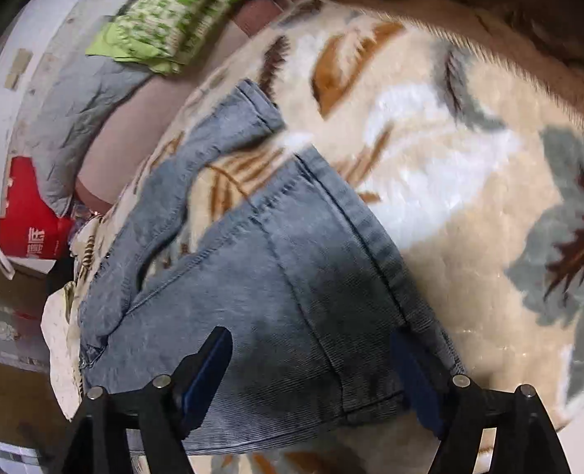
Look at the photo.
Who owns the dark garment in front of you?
I can't tell who owns it from the photo.

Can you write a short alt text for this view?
A dark grey garment lies on a cream and brown leaf-patterned fabric, with the gripper's black fingers in front.

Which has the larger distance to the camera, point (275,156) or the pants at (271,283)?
Point (275,156) is deeper.

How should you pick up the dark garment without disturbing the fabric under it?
I should pinch a raised fold of the garment alone and lift slowly, checking that the patterned fabric below isn't caught too.

